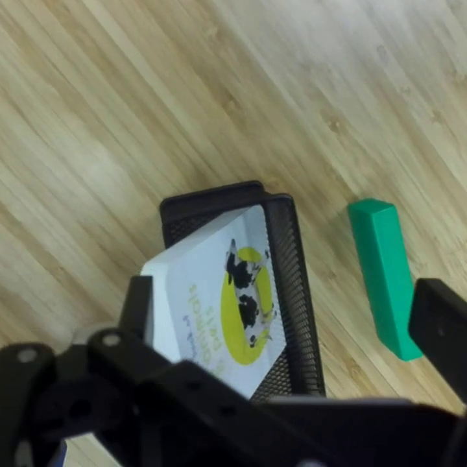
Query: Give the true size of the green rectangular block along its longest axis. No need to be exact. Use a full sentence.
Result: The span of the green rectangular block along its longest direction is 93 mm.
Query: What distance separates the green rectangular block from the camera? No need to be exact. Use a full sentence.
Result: From the viewpoint of this photo, the green rectangular block is 248 mm away.
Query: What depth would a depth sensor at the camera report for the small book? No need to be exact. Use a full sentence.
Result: The z-distance from the camera to the small book is 210 mm.
